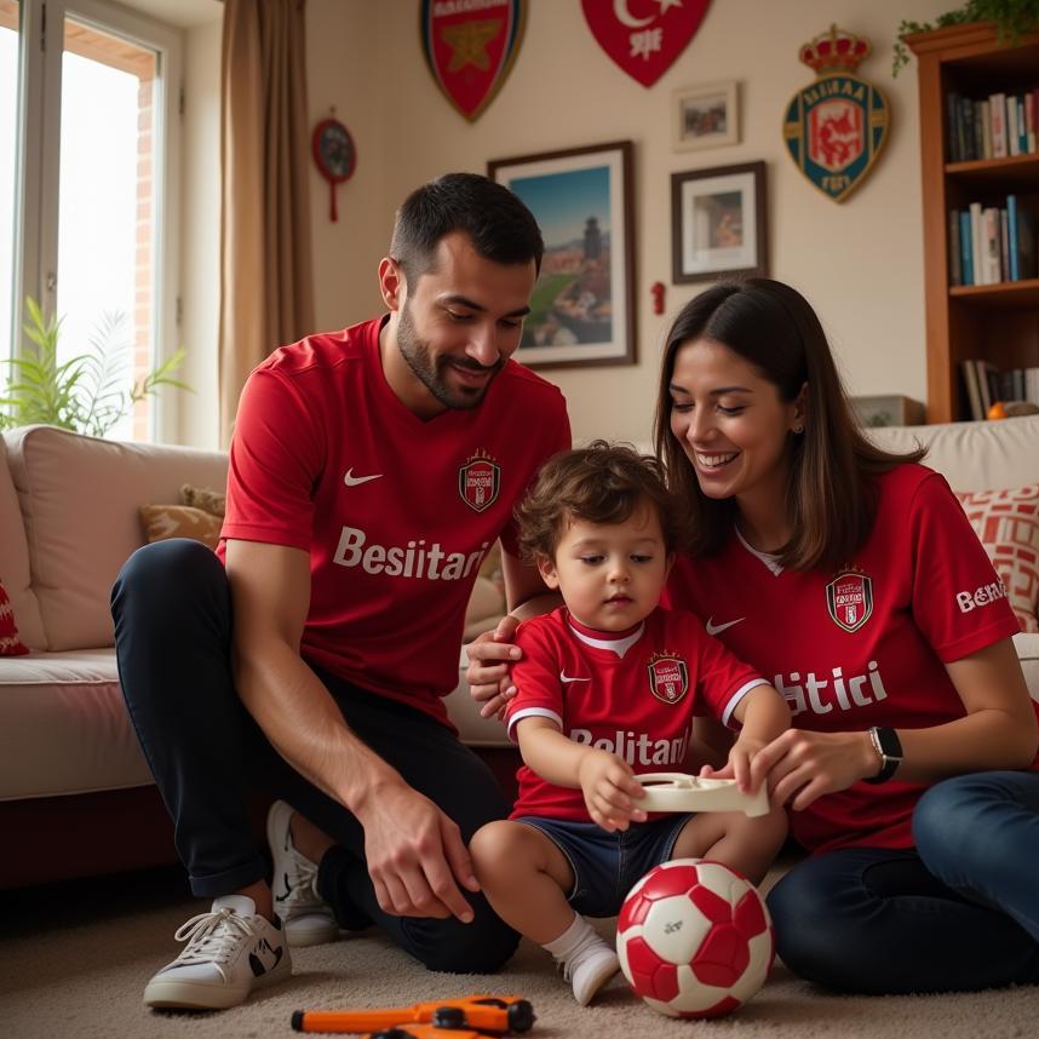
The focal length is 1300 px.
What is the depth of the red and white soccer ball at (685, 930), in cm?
144.3
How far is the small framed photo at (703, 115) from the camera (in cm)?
439.8
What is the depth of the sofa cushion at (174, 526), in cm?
288.4
